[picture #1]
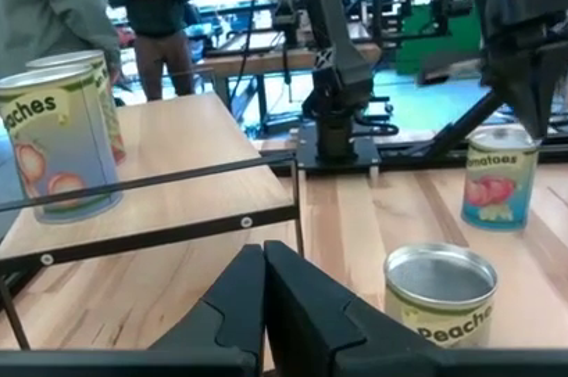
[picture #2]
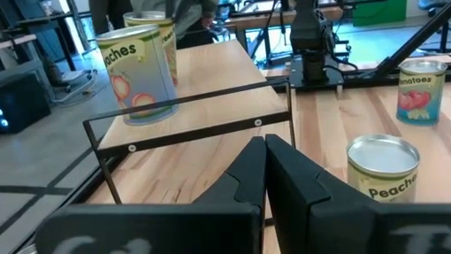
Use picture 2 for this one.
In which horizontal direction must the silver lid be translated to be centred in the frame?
left
